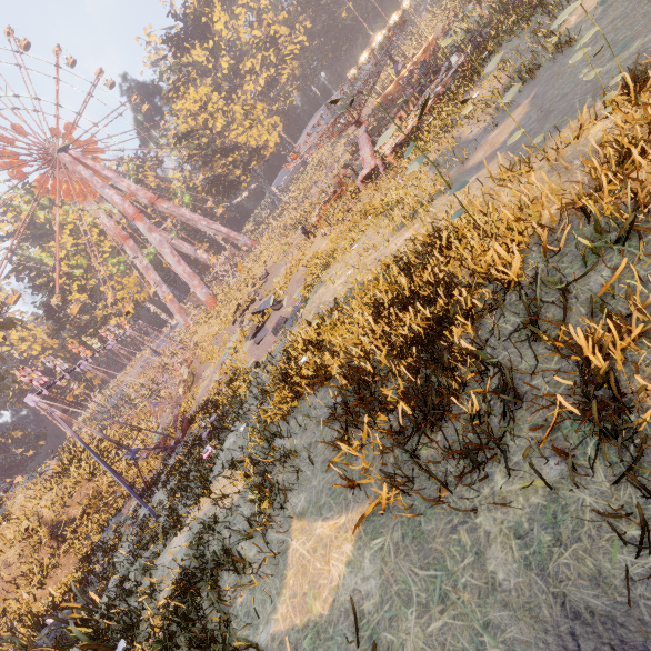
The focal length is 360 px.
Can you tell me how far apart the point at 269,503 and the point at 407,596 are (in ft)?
8.91

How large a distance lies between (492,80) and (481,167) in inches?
252

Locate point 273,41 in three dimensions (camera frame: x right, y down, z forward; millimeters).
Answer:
(-7883, -43424, 55694)

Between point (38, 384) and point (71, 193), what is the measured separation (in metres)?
43.1

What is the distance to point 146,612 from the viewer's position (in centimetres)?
594

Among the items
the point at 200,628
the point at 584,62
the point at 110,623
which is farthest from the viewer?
the point at 584,62

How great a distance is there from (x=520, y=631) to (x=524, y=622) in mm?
62

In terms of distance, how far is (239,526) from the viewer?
5.75 meters

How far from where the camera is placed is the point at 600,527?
2.34 m

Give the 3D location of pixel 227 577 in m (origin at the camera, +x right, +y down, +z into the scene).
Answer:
(-1.43, 3.67, 5.09)

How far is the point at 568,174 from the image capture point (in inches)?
188

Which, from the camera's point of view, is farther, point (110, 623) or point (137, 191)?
point (137, 191)

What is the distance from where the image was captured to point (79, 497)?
2076cm

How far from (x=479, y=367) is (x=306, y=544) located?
2978mm

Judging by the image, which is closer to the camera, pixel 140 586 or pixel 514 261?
pixel 514 261

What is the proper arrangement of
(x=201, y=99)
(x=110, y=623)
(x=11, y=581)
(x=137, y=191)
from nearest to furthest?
(x=110, y=623), (x=11, y=581), (x=201, y=99), (x=137, y=191)

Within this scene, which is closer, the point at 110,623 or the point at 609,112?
the point at 609,112

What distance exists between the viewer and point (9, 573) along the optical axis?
18.6 metres

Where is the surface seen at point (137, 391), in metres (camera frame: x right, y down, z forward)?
(-29.61, 10.48, 55.82)

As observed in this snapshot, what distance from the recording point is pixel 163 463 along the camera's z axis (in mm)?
17387

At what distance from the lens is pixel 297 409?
6871mm

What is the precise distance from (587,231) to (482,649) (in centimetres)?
407

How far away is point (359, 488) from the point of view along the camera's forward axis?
4.12m
